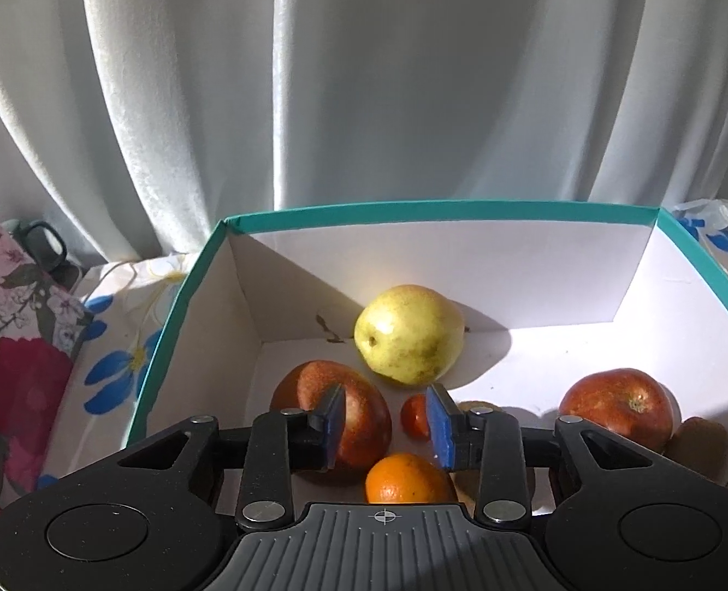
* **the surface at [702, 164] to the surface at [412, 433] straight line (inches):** 19
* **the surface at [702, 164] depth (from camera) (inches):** 14
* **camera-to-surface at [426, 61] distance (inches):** 11
